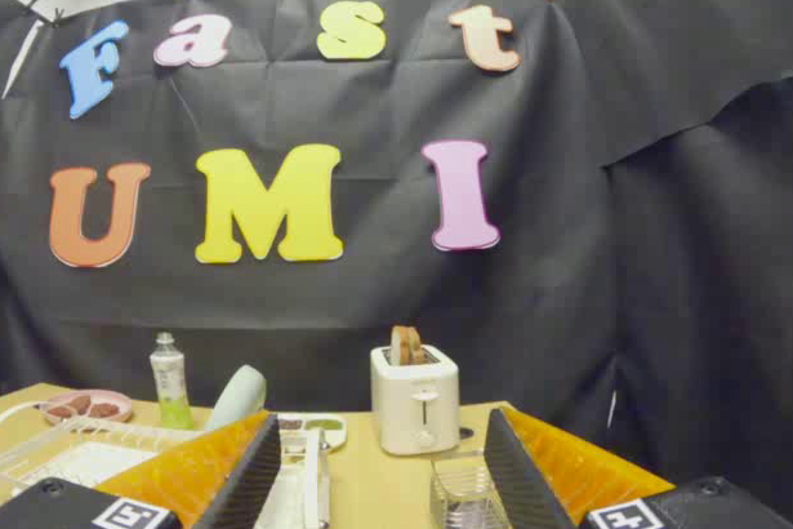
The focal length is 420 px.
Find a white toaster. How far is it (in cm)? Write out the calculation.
Pixel: (415, 389)
Opposite edges: (371, 402), (458, 397)
Apparent span = √((458 - 371)² + (402 - 397)²) = 87 px
True span ≈ 13.0 cm
Depth = focal length · true span / apparent span = 420 · 13.0 / 87 = 62.8 cm
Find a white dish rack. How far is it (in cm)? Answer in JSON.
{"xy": [84, 449], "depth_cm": 42.8}
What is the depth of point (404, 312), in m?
0.93
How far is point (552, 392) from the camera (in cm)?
94.4
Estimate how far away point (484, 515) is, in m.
0.32
